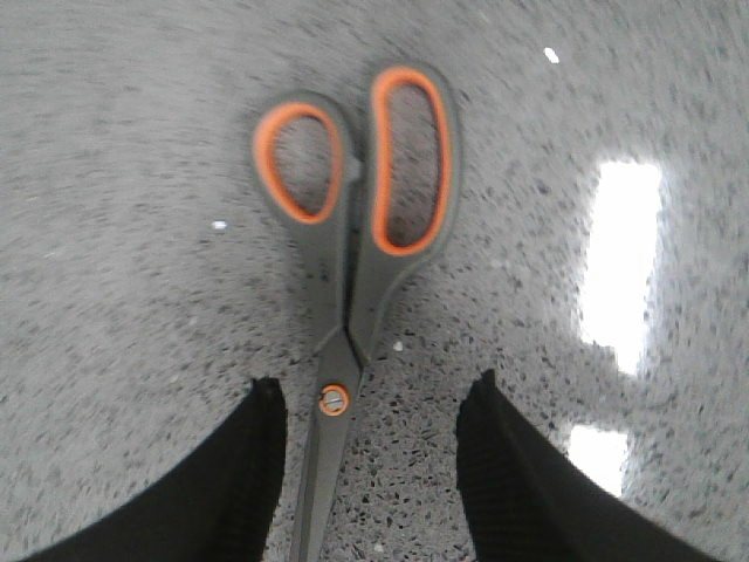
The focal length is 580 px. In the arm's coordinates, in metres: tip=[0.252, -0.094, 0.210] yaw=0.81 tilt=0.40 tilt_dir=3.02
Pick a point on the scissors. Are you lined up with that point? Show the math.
Scissors: at (346, 313)
Spot straight below the gripper: (430, 344)
Error right in the picture ≈ -0.029 m
Error up in the picture ≈ 0.010 m
Picture right, in the arm's axes = (cos(yaw), sin(yaw)) = (cos(0.81), sin(0.81)) = (0.689, 0.724)
Picture up, in the arm's axes = (-sin(yaw), cos(yaw)) = (-0.724, 0.689)
Move = error right * picture right + error up * picture up = -0.029 * (0.689, 0.724) + 0.010 * (-0.724, 0.689) = (-0.027, -0.014) m
New position = tip + move = (0.252, -0.094) + (-0.027, -0.014) = (0.225, -0.108) m
Distance to move = sqrt((-0.027)^2 + (-0.014)^2) = 0.030 m
Lined up (within 0.02 m)? 0.030 >= 0.02, so no
